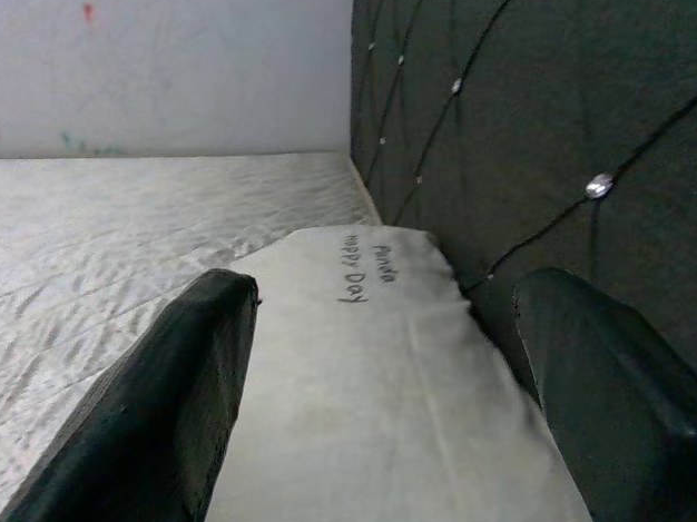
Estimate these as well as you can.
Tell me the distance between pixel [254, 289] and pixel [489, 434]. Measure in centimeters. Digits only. 30.2
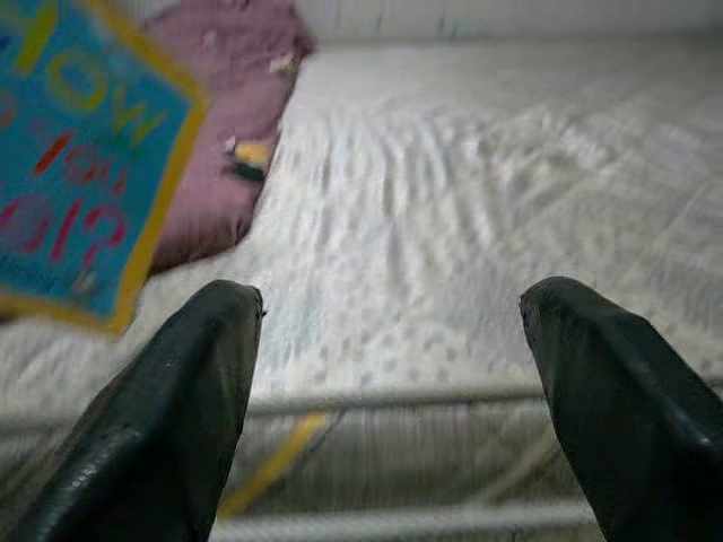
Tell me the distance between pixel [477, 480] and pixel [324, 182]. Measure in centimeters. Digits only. 35.9
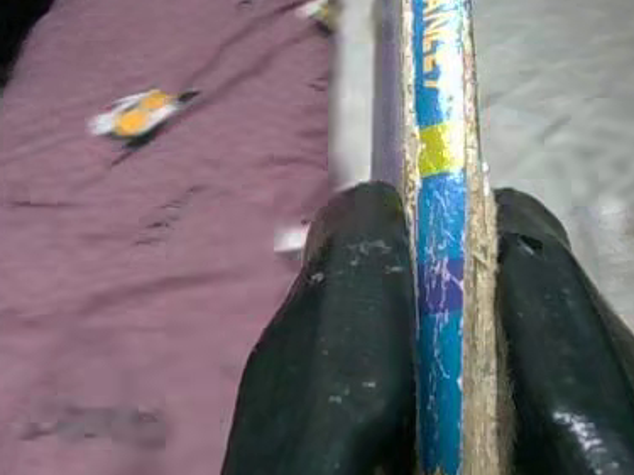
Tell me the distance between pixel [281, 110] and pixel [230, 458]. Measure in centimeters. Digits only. 74.3
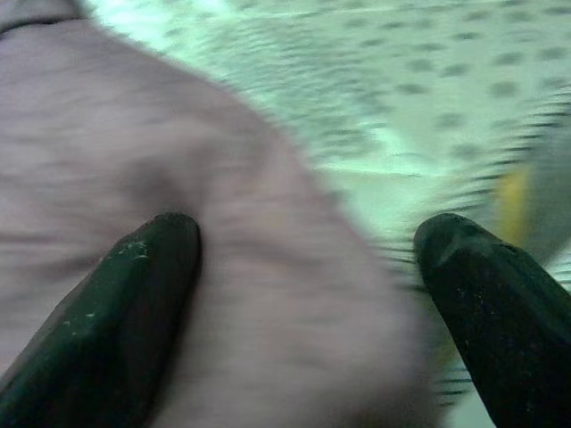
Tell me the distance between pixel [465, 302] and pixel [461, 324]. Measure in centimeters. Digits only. 0.5
